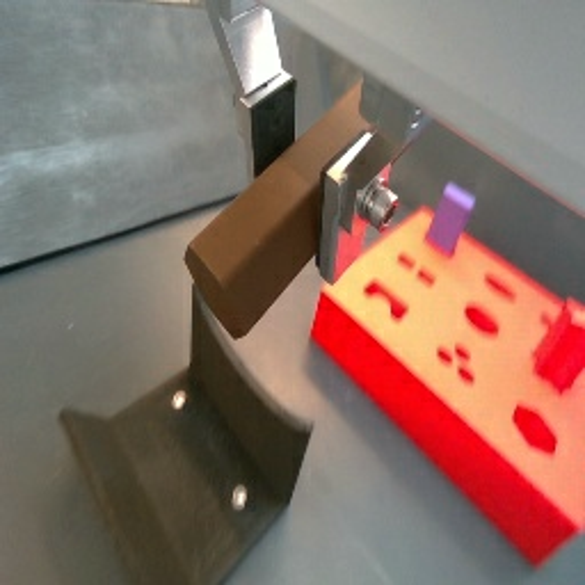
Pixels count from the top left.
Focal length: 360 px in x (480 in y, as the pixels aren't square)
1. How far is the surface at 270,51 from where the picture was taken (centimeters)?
14.0 cm
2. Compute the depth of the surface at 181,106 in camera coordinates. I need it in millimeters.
458 mm
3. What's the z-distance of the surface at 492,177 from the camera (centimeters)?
50.0 cm
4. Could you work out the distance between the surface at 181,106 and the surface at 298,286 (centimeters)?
23.5 cm
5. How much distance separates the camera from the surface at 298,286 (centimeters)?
41.0 cm
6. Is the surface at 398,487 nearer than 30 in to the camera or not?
yes
